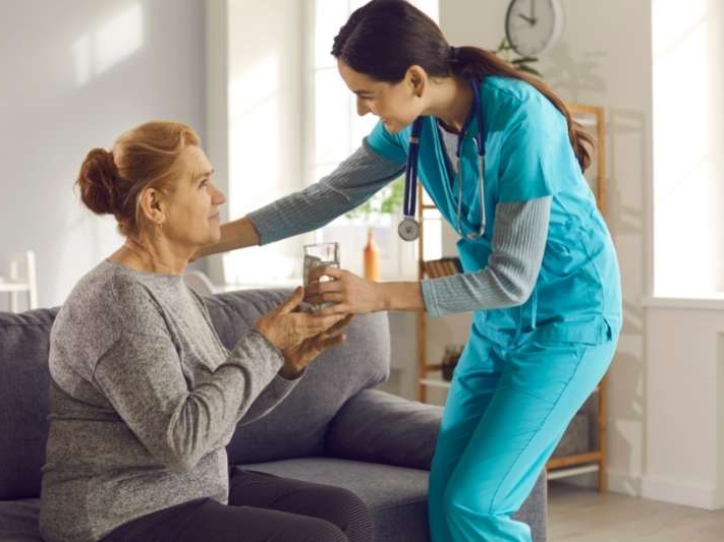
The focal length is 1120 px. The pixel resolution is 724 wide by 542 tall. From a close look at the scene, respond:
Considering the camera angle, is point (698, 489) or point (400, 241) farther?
point (400, 241)

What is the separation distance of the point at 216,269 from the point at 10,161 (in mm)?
1213

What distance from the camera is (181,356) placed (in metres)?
1.84

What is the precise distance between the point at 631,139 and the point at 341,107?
81.2 inches

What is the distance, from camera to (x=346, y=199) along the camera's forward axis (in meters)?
2.36

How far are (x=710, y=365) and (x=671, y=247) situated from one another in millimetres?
469

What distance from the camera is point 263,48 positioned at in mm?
5975

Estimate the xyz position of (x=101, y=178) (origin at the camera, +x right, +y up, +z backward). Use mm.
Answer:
(-431, 153, -1854)

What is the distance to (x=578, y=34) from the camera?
13.9 ft

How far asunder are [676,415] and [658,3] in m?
1.47

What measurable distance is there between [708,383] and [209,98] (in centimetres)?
325

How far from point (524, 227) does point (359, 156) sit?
57 cm

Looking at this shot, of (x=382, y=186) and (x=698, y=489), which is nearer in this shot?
(x=382, y=186)

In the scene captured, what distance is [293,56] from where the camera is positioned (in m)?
6.08

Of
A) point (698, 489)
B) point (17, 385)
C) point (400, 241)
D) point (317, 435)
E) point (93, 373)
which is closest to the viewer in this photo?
point (93, 373)

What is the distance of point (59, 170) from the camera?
5.56 metres

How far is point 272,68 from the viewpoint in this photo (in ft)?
19.7

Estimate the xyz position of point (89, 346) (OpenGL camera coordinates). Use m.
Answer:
(-0.42, -0.12, -1.74)

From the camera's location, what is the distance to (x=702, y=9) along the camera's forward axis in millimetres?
4124

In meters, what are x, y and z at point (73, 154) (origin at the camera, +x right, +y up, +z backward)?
(-1.44, 0.59, -5.61)

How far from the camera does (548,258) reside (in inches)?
78.3

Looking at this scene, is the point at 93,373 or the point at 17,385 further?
the point at 17,385

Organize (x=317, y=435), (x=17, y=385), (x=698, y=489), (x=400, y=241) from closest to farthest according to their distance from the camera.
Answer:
(x=17, y=385), (x=317, y=435), (x=698, y=489), (x=400, y=241)
